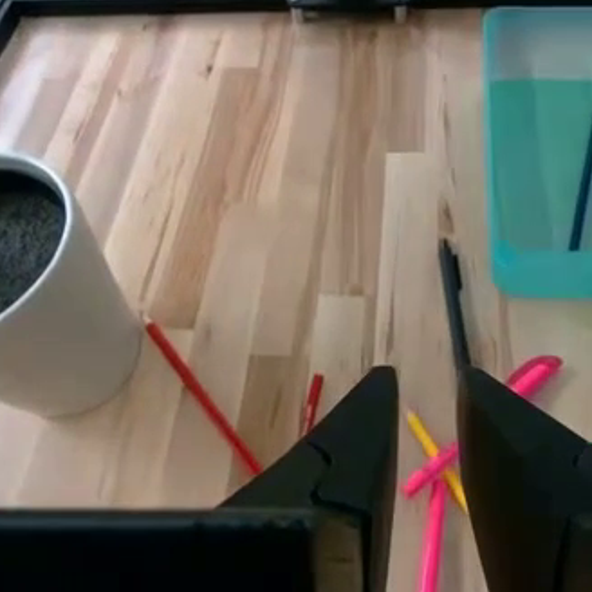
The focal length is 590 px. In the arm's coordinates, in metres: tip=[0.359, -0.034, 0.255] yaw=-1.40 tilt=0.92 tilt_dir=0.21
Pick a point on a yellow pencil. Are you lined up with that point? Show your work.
Yellow pencil: at (412, 417)
Spot straight below the gripper: (430, 580)
Error right in the image: about -0.007 m
Error up in the image: about 0.097 m
Image right, in the arm's axes = (cos(yaw), sin(yaw)) = (cos(-1.40), sin(-1.40)) = (0.170, -0.985)
Image up, in the arm's axes = (-sin(yaw), cos(yaw)) = (0.985, 0.170)
Move = error right * image right + error up * image up = -0.007 * (0.170, -0.985) + 0.097 * (0.985, 0.170) = (0.094, 0.023) m
Goal = tip + move = (0.359, -0.034) + (0.094, 0.023) = (0.453, -0.011) m
Length of the move = sqrt(0.094^2 + 0.023^2) = 0.097 m
Lined up (within 0.02 m)? 0.097 >= 0.02, so no
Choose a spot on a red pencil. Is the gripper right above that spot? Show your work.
Red pencil: at (175, 361)
Spot straight below the gripper: (430, 580)
Error right in the image: about -0.172 m
Error up in the image: about 0.139 m
Image right, in the arm's axes = (cos(yaw), sin(yaw)) = (cos(-1.40), sin(-1.40)) = (0.170, -0.985)
Image up, in the arm's axes = (-sin(yaw), cos(yaw)) = (0.985, 0.170)
Move = error right * image right + error up * image up = -0.172 * (0.170, -0.985) + 0.139 * (0.985, 0.170) = (0.108, 0.193) m
Goal = tip + move = (0.359, -0.034) + (0.108, 0.193) = (0.467, 0.159) m
Length of the move = sqrt(0.108^2 + 0.193^2) = 0.221 m
Lined up (within 0.02 m)? 0.221 >= 0.02, so no
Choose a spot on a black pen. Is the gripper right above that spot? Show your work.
Black pen: at (448, 262)
Spot straight below the gripper: (430, 580)
Error right in the image: about 0.023 m
Error up in the image: about 0.214 m
Image right, in the arm's axes = (cos(yaw), sin(yaw)) = (cos(-1.40), sin(-1.40)) = (0.170, -0.985)
Image up, in the arm's axes = (-sin(yaw), cos(yaw)) = (0.985, 0.170)
Move = error right * image right + error up * image up = 0.023 * (0.170, -0.985) + 0.214 * (0.985, 0.170) = (0.215, 0.014) m
Goal = tip + move = (0.359, -0.034) + (0.215, 0.014) = (0.574, -0.020) m
Length of the move = sqrt(0.215^2 + 0.014^2) = 0.215 m
Lined up (within 0.02 m)? 0.215 >= 0.02, so no
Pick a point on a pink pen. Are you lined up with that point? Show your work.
Pink pen: at (536, 370)
Spot straight below the gripper: (430, 580)
Error right in the image: about 0.076 m
Error up in the image: about 0.123 m
Image right, in the arm's axes = (cos(yaw), sin(yaw)) = (cos(-1.40), sin(-1.40)) = (0.170, -0.985)
Image up, in the arm's axes = (-sin(yaw), cos(yaw)) = (0.985, 0.170)
Move = error right * image right + error up * image up = 0.076 * (0.170, -0.985) + 0.123 * (0.985, 0.170) = (0.134, -0.054) m
Goal = tip + move = (0.359, -0.034) + (0.134, -0.054) = (0.493, -0.088) m
Length of the move = sqrt(0.134^2 + (-0.054)^2) = 0.144 m
Lined up (within 0.02 m)? 0.144 >= 0.02, so no
